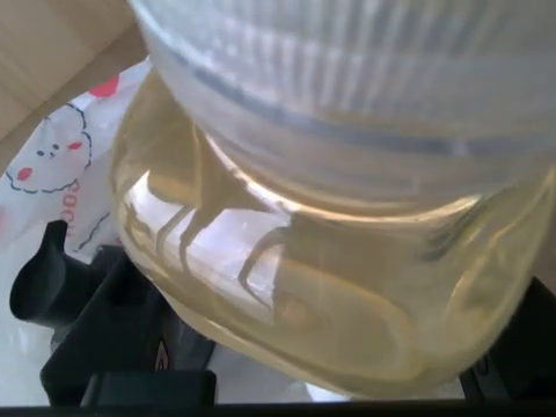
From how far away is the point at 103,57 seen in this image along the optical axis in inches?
18.82

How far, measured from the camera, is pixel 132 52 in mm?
484

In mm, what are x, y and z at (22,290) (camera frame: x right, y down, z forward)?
(-107, 34, 155)

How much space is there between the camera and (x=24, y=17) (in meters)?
0.41

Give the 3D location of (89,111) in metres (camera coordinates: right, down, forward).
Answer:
(-0.138, -0.071, 0.272)

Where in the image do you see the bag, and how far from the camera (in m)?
(27,209), 0.253 m

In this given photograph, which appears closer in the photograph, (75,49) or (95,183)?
(95,183)

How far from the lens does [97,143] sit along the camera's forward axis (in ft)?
0.92

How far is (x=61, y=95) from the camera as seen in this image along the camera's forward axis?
1.549ft

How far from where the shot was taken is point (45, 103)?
46.9 centimetres

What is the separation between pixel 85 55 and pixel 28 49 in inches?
2.42

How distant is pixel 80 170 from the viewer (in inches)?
10.98

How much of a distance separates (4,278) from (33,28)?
12.68 inches

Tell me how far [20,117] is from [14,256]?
297mm

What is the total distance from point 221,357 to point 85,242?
148 millimetres

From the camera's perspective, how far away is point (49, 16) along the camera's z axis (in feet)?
1.38

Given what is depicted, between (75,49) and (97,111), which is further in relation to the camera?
(75,49)

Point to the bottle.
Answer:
[350, 232]
